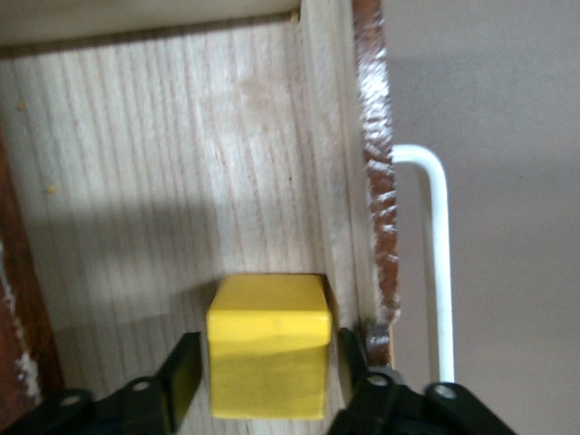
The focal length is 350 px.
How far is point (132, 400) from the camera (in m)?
0.10
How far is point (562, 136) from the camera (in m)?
0.28
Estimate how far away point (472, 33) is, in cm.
27.2
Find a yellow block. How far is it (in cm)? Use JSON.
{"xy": [269, 344], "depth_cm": 13.9}
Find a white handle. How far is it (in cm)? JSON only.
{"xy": [436, 264], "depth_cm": 16.3}
